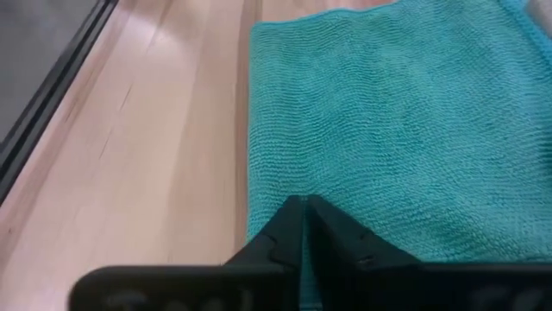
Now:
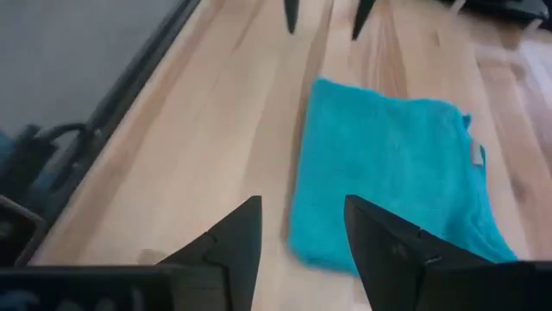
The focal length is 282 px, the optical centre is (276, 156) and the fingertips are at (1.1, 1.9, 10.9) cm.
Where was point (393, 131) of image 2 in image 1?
[386, 49]
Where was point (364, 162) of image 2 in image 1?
[349, 108]
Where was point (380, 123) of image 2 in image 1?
[360, 45]
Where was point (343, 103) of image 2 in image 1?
[296, 41]
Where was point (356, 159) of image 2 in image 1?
[335, 107]
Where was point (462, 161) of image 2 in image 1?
[526, 38]
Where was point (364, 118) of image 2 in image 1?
[333, 50]
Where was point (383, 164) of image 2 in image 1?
[383, 98]
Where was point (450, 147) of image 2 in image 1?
[494, 28]
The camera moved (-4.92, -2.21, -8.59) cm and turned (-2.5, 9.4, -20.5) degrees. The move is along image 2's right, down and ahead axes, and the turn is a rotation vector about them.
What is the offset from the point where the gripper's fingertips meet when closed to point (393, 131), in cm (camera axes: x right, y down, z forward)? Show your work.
In image 1: (386, 49)
Lens distortion: small
Corrected for the turn = (386, 49) rotated by (2.5, -9.4, 20.5) degrees = (368, 77)
Disparity in y = 77 - 131 = -54 px
Pixels from centre = 77 - 156 = -79 px
Depth = (focal length × move down - pixels from centre × move ahead) / disparity = (282 × (-2.21) - (-79) × (-8.59)) / (-54) = (-623.22 - 678.61) / (-54) = -1301.83 / (-54) = 24.1 cm
Right of the camera = (x - centre x) × depth / focal length = (393 - 276) × 24.1 / 282 = 10.0 cm
Down from the camera = (y - centre y) × depth / focal length = (131 - 156) × 24.1 / 282 = -2.1 cm
Offset = (right, down, depth) - fingertips = (10.0, -2.1, 24.1) - (1.1, 1.9, 10.9) = (8.9, -4.0, 13.2) cm
Would the fingertips close on that exact spot? no
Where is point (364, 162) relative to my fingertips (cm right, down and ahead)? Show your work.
In image 1: (349, 108)
Lens distortion: small
Corrected for the turn = (349, 108) rotated by (2.5, -9.4, 20.5) degrees = (316, 117)
Disparity in x = 316 - 364 = -48 px
Pixels from centre = 316 - 276 = 40 px
Depth = (focal length × move right - pixels from centre × move ahead) / disparity = (282 × (-4.92) - 40 × (-8.59)) / (-48) = (-1387.44 - (-343.6)) / (-48) = -1043.84 / (-48) = 21.7 cm
Right of the camera = (x - centre x) × depth / focal length = (364 - 276) × 21.7 / 282 = 6.8 cm
Down from the camera = (y - centre y) × depth / focal length = (162 - 156) × 21.7 / 282 = 0.5 cm
Offset = (right, down, depth) - fingertips = (6.8, 0.5, 21.7) - (1.1, 1.9, 10.9) = (5.7, -1.4, 10.8) cm
Would the fingertips close on that exact spot? no
